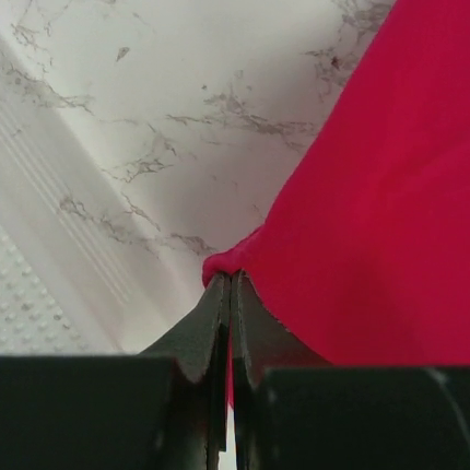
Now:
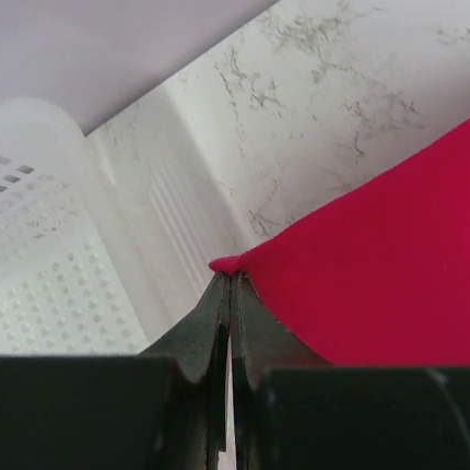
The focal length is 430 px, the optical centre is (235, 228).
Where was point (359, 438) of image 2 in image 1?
on the gripper
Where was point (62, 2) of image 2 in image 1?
out of view
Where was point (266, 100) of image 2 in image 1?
out of view
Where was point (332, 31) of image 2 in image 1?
out of view
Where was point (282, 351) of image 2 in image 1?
on the gripper
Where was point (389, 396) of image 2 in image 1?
on the gripper
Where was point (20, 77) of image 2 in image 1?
out of view
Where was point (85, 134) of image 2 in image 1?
out of view
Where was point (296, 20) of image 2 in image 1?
out of view
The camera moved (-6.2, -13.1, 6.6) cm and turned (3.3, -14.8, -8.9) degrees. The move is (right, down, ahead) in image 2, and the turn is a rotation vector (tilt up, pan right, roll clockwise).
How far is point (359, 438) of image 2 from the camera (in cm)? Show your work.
In image 1: it moves with the camera, so can't triangulate
Depth ~ 3.0 cm
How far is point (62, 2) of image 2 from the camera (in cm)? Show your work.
In image 1: out of view, so can't triangulate
Depth ~ 19.8 cm
